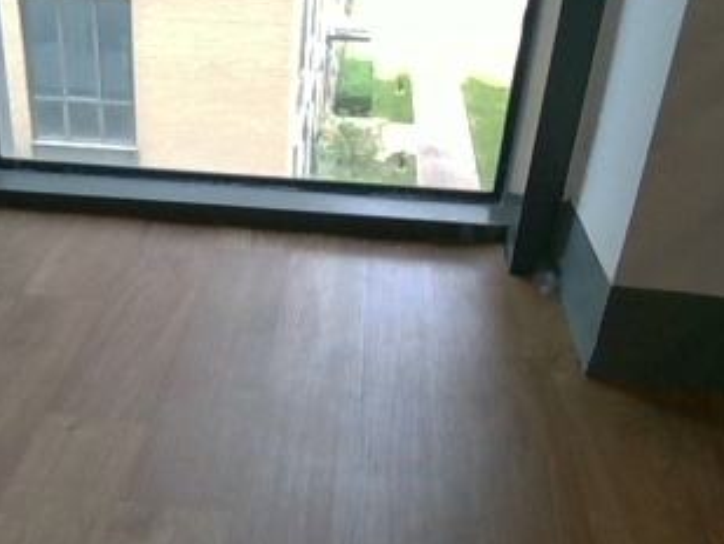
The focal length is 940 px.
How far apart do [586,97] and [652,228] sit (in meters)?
0.275

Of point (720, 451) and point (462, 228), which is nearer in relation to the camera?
point (720, 451)

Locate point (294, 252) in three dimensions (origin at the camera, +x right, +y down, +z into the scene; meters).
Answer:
(-0.097, -0.027, 1.321)

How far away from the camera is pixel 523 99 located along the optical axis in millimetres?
1412

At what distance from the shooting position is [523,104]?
1411 mm

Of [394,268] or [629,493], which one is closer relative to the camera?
[629,493]

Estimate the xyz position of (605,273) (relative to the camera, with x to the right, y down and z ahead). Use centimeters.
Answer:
(27.1, 0.4, 109.5)

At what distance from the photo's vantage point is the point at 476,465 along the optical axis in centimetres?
91.7

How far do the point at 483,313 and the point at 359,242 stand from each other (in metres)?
0.244

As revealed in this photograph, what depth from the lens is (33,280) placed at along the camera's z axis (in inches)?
46.48

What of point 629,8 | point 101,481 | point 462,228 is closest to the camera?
point 101,481

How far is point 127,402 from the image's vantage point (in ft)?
3.134

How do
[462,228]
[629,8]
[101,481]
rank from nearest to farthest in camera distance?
[101,481] < [629,8] < [462,228]

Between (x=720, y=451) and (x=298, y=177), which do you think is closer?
(x=720, y=451)

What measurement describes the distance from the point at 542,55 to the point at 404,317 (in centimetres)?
41.2

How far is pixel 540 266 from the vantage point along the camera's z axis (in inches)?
53.83

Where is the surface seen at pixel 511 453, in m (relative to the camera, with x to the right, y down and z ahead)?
(0.147, 0.181, 0.939)

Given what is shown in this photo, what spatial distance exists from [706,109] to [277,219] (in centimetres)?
66.5

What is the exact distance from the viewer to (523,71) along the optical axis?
1.425 m

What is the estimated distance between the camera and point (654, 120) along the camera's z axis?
99.4 cm

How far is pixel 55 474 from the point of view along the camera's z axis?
33.22 inches

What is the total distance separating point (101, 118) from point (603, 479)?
40.52 inches

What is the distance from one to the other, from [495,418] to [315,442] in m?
0.197
